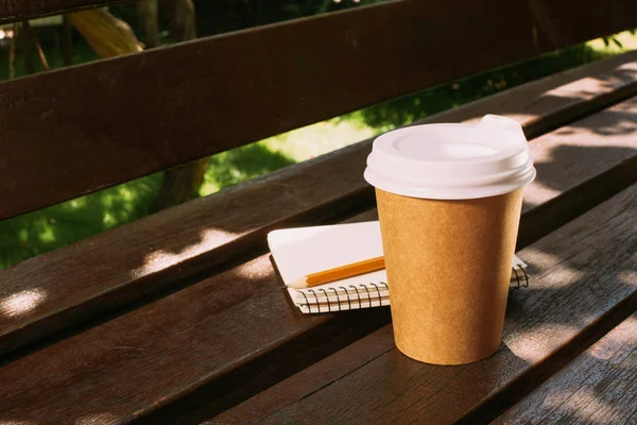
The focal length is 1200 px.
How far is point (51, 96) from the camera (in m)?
0.830
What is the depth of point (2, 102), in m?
0.810
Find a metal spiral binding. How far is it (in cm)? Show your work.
Pixel: (378, 294)
Edge pixels: (306, 301), (527, 277)
Span in the image = √((527 − 306)² + (301 − 277)²) = 222 px
Real span ≈ 13.1 cm
Depth = focal length × real span / span in the image = 1200 × 13.1 / 222 = 70.8 cm
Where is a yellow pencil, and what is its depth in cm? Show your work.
Pixel: (340, 273)
Edge pixels: (289, 286), (383, 261)
Span in the image = √((383 − 289)² + (286 − 261)²) = 97 px
Real span ≈ 5.7 cm
Depth = focal length × real span / span in the image = 1200 × 5.7 / 97 = 70.5 cm
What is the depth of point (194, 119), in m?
0.911
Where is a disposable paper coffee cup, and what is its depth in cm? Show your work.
Pixel: (450, 232)
Edge pixels: (444, 363), (454, 125)
Span in the image = √((454 − 444)² + (363 − 125)²) = 238 px
Real span ≈ 12.4 cm
Depth = focal length × real span / span in the image = 1200 × 12.4 / 238 = 62.5 cm
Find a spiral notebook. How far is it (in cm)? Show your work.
Pixel: (340, 253)
Edge pixels: (274, 259), (527, 283)
Span in the image = √((527 − 274)² + (283 − 259)²) = 254 px
Real span ≈ 15.5 cm
Depth = focal length × real span / span in the image = 1200 × 15.5 / 254 = 73.2 cm
